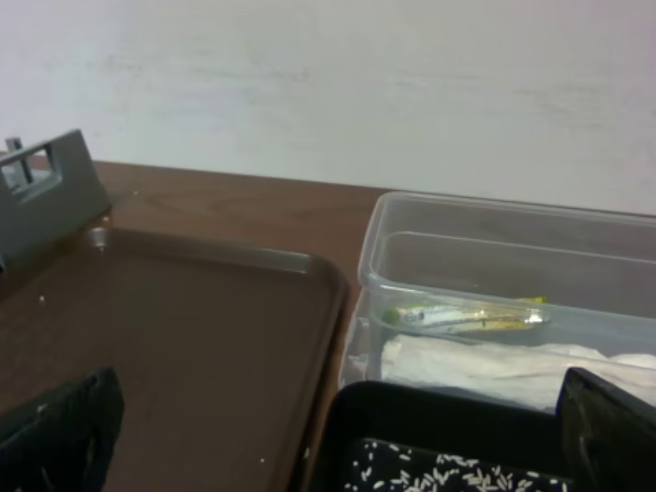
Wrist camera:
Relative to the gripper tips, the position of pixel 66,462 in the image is lower.
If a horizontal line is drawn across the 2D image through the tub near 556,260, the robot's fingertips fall below it.
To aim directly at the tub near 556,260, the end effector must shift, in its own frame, down.
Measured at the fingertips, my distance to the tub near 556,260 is 30.5 centimeters.
